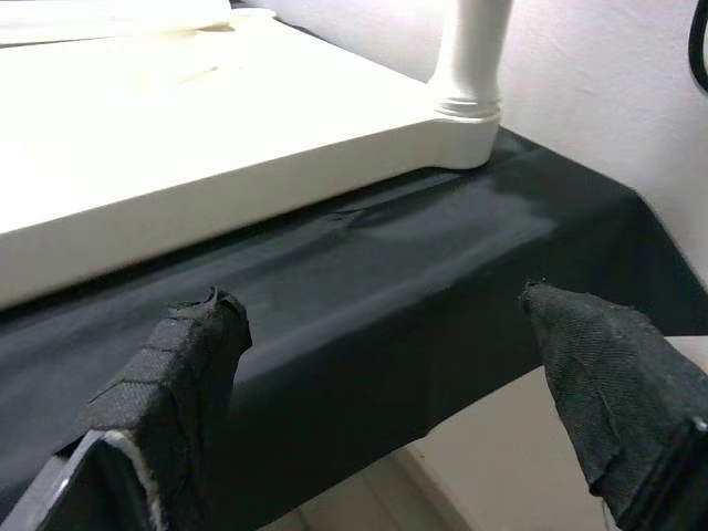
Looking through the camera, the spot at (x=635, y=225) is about 30.8 cm away.
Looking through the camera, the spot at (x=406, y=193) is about 28.7 cm away.
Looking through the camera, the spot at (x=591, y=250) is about 29.1 cm away.
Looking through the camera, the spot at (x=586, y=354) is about 8.1 cm away.
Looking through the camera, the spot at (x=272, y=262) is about 22.9 cm away.
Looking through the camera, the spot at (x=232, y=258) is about 23.0 cm away.
